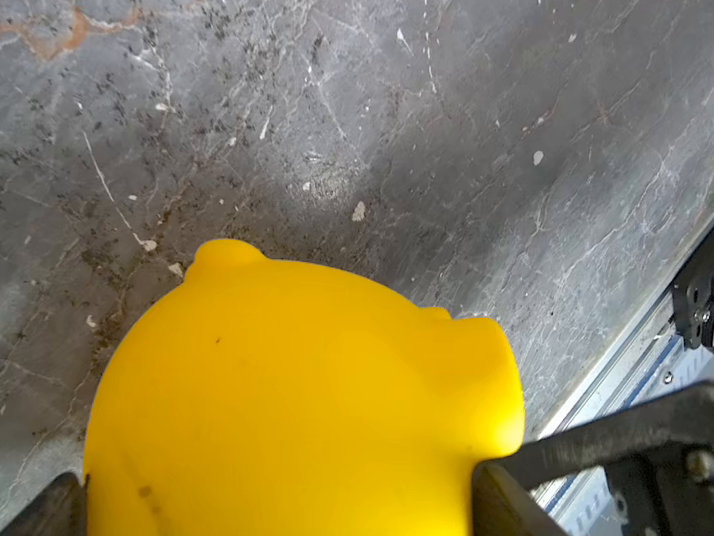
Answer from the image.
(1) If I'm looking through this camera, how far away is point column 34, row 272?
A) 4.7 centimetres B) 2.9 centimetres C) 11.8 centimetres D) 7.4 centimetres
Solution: C)
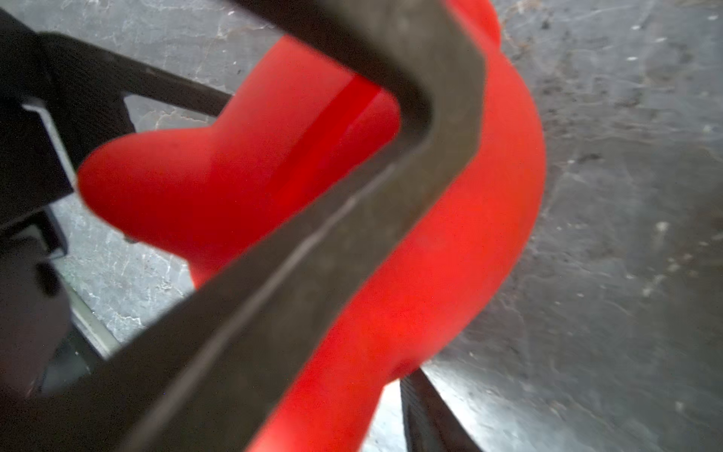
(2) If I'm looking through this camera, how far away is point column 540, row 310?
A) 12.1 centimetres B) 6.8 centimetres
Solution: A)
